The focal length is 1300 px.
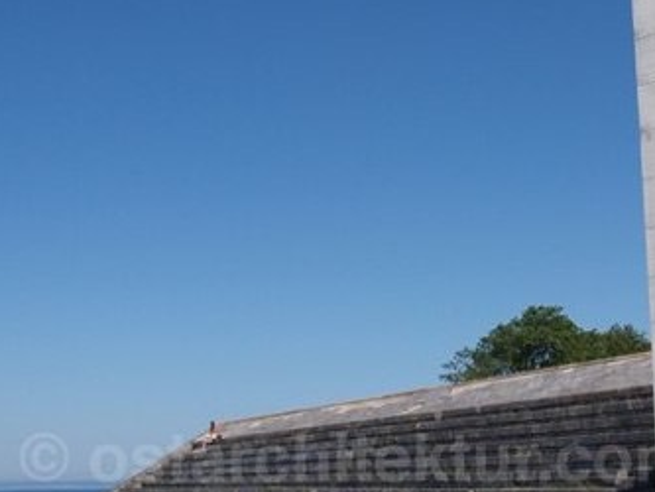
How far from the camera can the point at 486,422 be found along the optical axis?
27479 millimetres

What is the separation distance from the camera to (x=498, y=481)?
24.7 meters

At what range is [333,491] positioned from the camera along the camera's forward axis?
30823mm

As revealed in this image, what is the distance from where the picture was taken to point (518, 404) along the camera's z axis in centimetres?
2709

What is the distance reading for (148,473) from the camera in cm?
4622

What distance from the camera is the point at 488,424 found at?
27.3 metres

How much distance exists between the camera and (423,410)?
102 feet

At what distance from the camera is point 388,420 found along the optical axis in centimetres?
3187

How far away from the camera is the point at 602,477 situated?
21.9m
